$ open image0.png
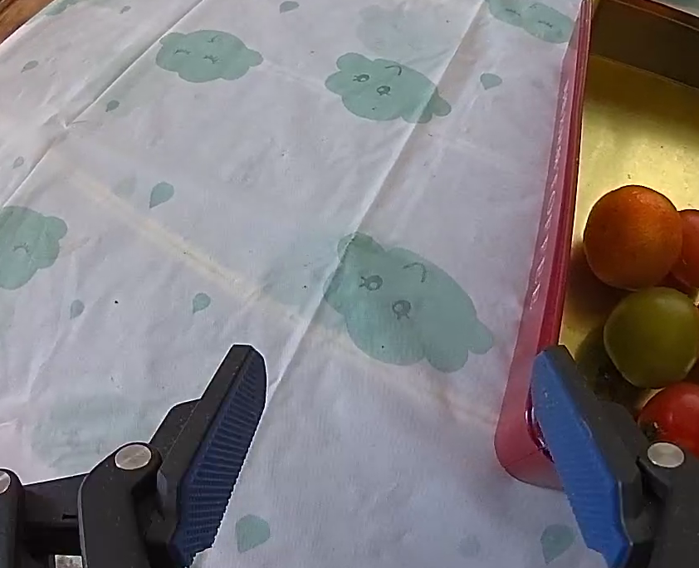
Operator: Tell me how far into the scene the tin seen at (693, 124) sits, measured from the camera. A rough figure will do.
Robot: The distance from the camera to the tin seen at (693, 124) is 225 mm.
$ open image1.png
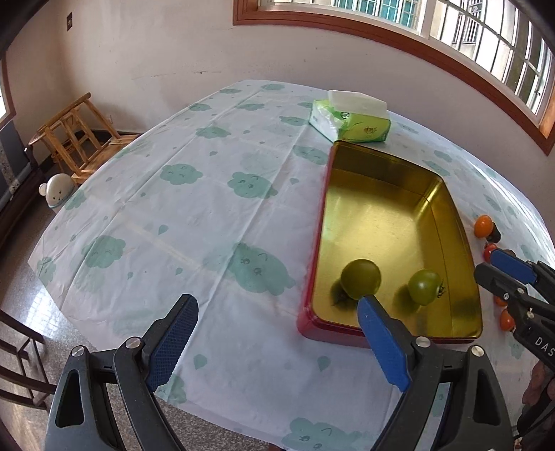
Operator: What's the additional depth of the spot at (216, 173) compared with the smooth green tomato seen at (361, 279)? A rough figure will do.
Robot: Along the optical axis, the spot at (216, 173) is offset behind the smooth green tomato seen at (361, 279) by 117 mm.
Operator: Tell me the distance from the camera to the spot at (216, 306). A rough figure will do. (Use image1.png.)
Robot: As far as I can tell, the spot at (216, 306) is 175 mm from the camera.
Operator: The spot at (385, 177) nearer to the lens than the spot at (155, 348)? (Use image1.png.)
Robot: no
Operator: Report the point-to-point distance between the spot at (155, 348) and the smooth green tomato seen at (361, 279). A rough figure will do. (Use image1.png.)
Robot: In the real scene, the spot at (155, 348) and the smooth green tomato seen at (361, 279) are separated by 155 mm, point to point.
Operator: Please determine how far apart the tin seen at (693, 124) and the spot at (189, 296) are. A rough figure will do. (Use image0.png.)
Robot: Measured point to point, the tin seen at (693, 124) and the spot at (189, 296) are 269 mm apart.
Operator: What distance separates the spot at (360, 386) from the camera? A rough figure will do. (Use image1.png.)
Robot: Looking through the camera, the spot at (360, 386) is about 136 mm away.
